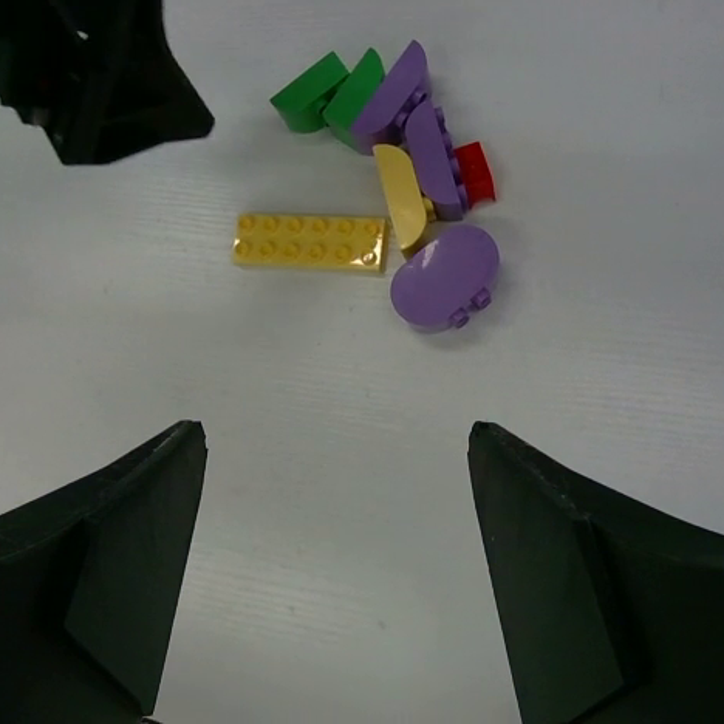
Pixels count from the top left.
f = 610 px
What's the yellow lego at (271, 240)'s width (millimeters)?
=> 32 millimeters.
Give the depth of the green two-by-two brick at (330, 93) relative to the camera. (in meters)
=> 0.355 meters.
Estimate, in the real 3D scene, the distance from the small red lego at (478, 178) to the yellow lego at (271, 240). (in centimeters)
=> 12.8 centimeters.
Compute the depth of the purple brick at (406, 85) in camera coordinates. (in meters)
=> 0.340 meters.
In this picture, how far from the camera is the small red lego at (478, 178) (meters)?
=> 0.337 meters.
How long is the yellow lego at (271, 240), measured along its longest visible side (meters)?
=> 0.094 meters.
